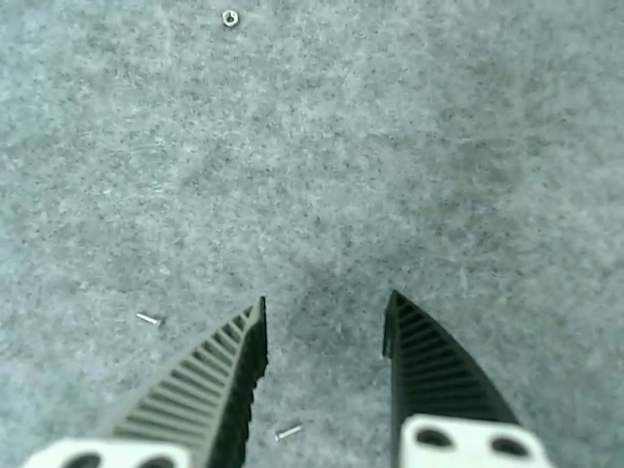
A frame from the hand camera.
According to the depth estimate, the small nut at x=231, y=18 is 15.8cm from the camera.
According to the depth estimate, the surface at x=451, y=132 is 15.8cm from the camera.
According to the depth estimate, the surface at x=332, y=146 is 15.6cm from the camera.
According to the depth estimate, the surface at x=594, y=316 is 15.6cm from the camera.
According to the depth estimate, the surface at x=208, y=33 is 15.7cm from the camera.
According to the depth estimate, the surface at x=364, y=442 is 15.0cm from the camera.
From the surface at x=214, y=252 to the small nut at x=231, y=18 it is 8.4cm.
